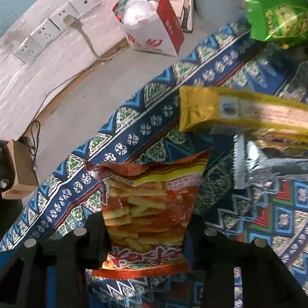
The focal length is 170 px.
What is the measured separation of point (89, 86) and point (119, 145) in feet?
2.033

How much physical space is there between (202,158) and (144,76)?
1.955 ft

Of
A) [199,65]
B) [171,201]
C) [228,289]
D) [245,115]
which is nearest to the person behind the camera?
[228,289]

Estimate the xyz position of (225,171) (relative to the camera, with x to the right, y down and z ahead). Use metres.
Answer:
(0.067, 0.017, 0.152)

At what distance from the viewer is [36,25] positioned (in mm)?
338

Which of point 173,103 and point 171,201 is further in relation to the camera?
point 173,103

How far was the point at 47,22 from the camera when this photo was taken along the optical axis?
353 millimetres

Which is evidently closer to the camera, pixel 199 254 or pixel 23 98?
pixel 199 254

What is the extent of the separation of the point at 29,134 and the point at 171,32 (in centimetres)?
78.0

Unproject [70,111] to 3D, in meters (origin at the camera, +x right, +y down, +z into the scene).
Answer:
(-0.353, -0.181, 0.655)

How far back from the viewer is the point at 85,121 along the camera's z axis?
63.3 cm

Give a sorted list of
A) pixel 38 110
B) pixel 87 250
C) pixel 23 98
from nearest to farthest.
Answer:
pixel 87 250, pixel 23 98, pixel 38 110

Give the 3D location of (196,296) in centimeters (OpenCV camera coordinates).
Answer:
(4.4, 14.0, 12.2)

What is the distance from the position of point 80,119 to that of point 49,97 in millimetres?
201

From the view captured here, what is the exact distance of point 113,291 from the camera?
13.7cm

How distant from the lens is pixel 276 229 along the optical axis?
0.132m

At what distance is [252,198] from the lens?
143 mm

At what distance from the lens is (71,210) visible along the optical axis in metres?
0.155

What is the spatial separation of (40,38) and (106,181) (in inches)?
24.37

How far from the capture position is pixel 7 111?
0.512 metres

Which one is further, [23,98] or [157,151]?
[23,98]

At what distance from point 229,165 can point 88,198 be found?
139mm

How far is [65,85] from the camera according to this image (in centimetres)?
63.9
